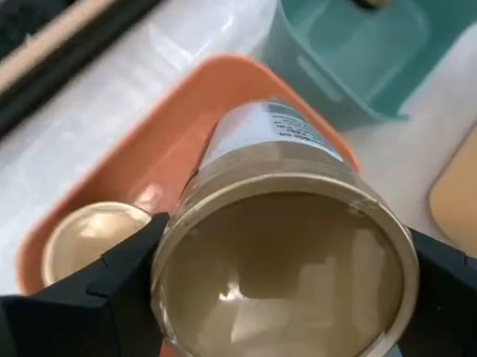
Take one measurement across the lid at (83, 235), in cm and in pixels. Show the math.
Actual span ≈ 4.7 cm
Opposite edges: (42, 265), (129, 204)
Apparent span = √((129 - 42)² + (265 - 204)²) = 106 px
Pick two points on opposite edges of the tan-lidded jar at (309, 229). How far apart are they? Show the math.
Actual span ≈ 4.9 cm
Opposite edges: (166, 229), (405, 229)
Apparent span = 405 - 166 = 239 px
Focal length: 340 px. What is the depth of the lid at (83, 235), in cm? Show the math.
Distance = focal length · actual span / apparent span = 340 · 4.7 / 106 = 15.1 cm
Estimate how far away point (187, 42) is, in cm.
31.1
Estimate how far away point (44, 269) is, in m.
0.154
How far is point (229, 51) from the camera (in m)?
0.317
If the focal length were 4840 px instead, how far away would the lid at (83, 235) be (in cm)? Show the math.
Distance = focal length · actual span / apparent span = 4840 · 4.7 / 106 = 214.6 cm
